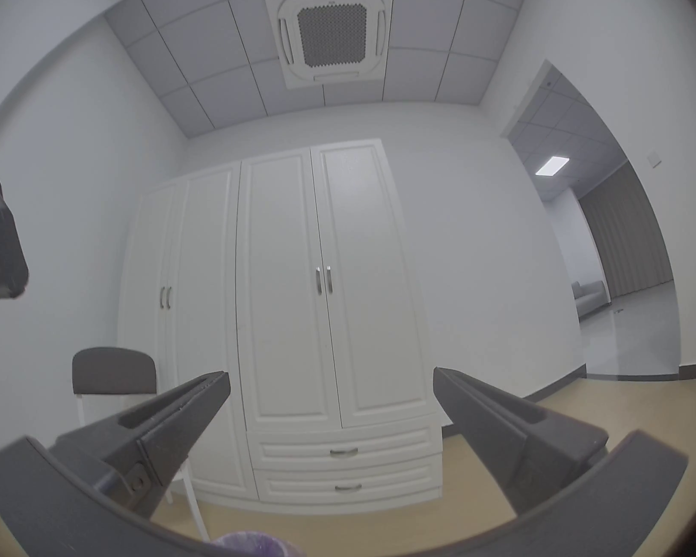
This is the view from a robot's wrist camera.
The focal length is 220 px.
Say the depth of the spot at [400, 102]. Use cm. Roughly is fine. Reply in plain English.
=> Estimated at 192 centimeters.
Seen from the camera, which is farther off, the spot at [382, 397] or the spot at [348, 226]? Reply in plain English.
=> The spot at [348, 226] is more distant.
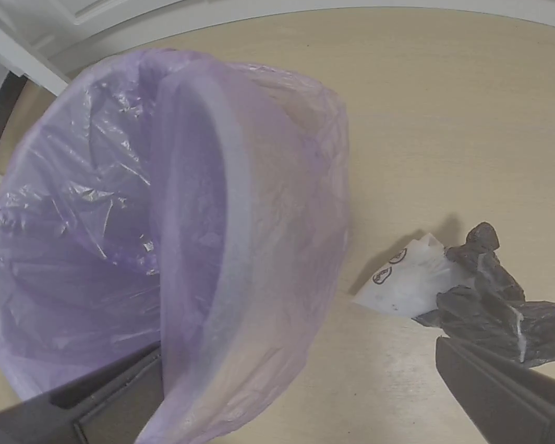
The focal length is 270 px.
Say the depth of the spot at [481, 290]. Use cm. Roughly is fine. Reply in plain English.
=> Estimated at 16 centimeters.
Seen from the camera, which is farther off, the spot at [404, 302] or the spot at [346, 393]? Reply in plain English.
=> The spot at [346, 393] is more distant.
